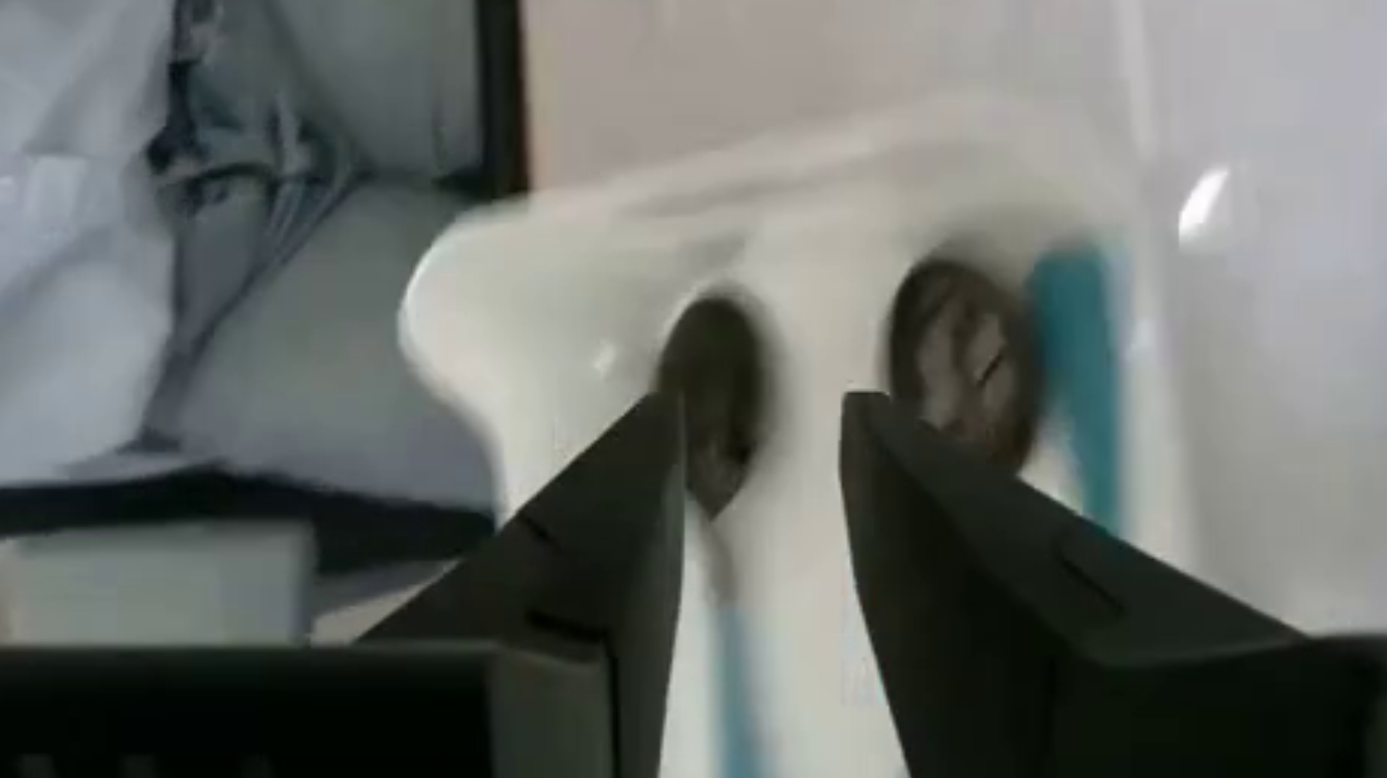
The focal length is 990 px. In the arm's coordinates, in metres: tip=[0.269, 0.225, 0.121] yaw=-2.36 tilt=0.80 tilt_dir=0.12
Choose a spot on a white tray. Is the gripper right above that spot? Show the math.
White tray: pixel (547, 257)
Going straight down, the gripper lands at: (1103, 415)
Offset right in the image: about -0.089 m
Offset up in the image: about 0.031 m
Image right, in the arm's axes = (cos(yaw), sin(yaw)) = (cos(-2.36), sin(-2.36)) = (-0.710, -0.704)
Image up, in the arm's axes = (-sin(yaw), cos(yaw)) = (0.704, -0.710)
Move = offset right * image right + offset up * image up = -0.089 * (-0.710, -0.704) + 0.031 * (0.704, -0.710) = (0.085, 0.041) m
Goal = tip + move = (0.269, 0.225) + (0.085, 0.041) = (0.354, 0.266) m
Distance to move = sqrt(0.085^2 + 0.041^2) = 0.094 m
Lined up (within 0.02 m)? 0.094 >= 0.02, so no
